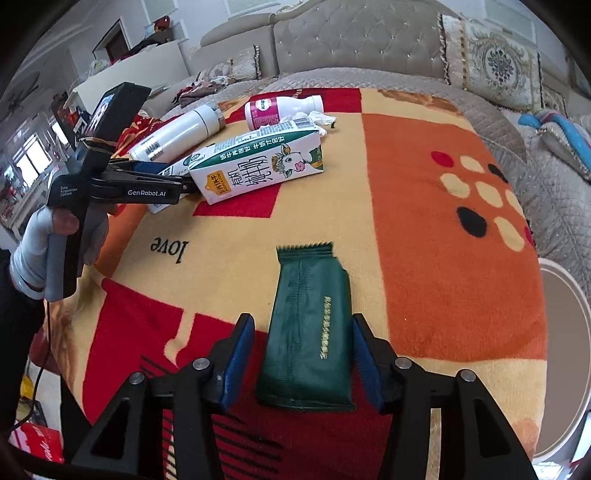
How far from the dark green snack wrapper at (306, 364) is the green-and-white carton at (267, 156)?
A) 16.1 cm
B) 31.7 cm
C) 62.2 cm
A
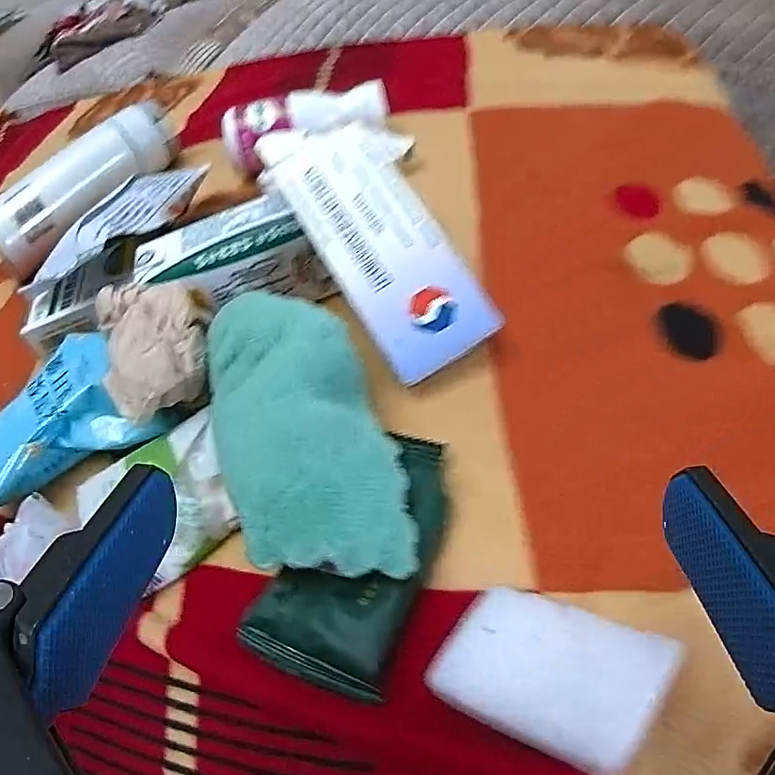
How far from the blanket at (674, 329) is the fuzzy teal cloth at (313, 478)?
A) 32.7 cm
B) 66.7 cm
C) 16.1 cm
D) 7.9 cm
C
